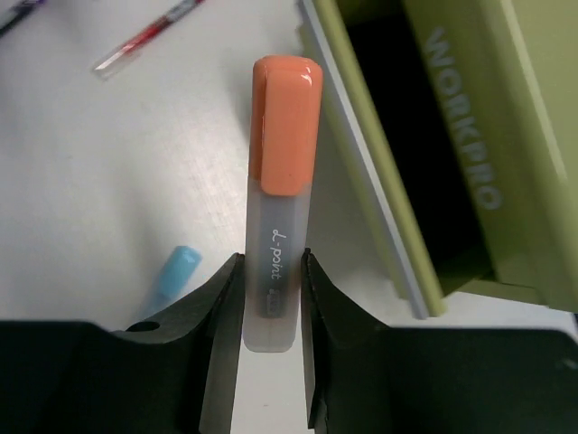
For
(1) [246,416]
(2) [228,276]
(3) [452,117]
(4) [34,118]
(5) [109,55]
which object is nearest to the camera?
(2) [228,276]

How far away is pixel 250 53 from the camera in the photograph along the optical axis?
14.21 inches

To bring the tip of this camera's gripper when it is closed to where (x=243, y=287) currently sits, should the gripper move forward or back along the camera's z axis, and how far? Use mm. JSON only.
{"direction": "back", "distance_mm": 20}

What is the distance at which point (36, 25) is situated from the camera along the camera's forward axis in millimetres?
298

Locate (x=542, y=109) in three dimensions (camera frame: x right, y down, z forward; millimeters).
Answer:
(148, -66, 205)

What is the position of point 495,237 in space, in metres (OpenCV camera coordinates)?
(0.150, 0.011, 0.255)

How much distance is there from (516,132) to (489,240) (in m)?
0.083

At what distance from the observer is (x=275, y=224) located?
12.9cm

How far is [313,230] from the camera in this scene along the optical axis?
1.232 feet

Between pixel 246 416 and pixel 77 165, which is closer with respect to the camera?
pixel 77 165

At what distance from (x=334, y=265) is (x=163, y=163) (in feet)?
0.662

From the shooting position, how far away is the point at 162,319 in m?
0.080

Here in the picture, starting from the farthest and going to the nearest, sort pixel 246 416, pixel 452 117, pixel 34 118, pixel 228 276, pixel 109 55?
pixel 246 416 → pixel 109 55 → pixel 34 118 → pixel 452 117 → pixel 228 276

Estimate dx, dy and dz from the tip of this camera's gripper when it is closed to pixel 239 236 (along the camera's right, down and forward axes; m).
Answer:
(-0.042, -0.003, 0.199)

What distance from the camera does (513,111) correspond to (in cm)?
21.1

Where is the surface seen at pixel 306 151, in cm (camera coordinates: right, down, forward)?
(0.6, -2.4, 11.9)

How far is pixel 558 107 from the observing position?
0.208 meters

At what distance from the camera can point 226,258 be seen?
0.343m

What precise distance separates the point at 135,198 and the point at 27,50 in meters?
0.149

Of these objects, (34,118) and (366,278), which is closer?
(34,118)

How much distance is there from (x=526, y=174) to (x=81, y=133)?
13.50 inches

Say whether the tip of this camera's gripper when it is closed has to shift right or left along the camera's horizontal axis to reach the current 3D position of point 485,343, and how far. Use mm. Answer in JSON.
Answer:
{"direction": "right", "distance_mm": 25}

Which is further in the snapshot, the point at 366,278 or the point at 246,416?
the point at 366,278

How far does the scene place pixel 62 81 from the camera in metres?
0.302

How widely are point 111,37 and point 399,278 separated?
325mm

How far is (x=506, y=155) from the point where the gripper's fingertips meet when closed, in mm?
174

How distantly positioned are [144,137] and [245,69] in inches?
4.85
